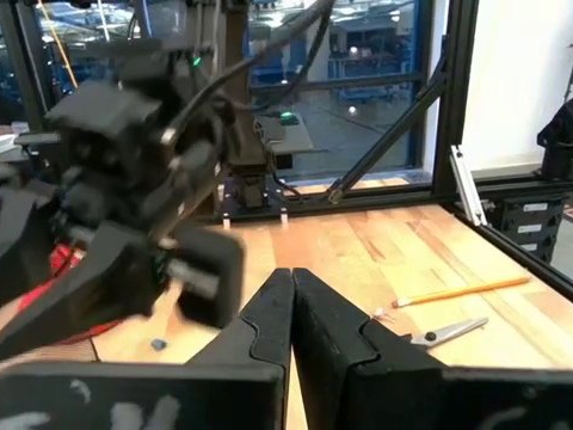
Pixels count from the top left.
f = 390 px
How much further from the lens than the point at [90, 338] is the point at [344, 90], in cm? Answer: 310.5
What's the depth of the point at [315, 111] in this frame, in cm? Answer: 356.5
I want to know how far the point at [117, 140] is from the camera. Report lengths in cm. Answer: 19.0
